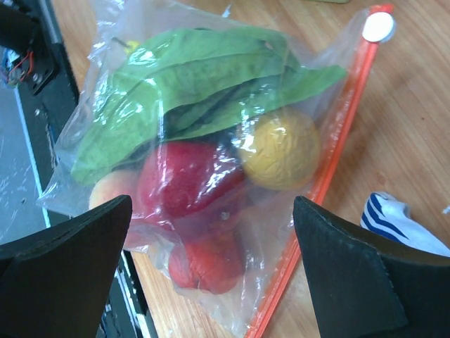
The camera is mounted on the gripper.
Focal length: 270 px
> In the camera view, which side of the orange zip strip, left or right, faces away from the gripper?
Right.
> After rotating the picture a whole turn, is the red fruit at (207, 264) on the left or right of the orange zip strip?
Left.
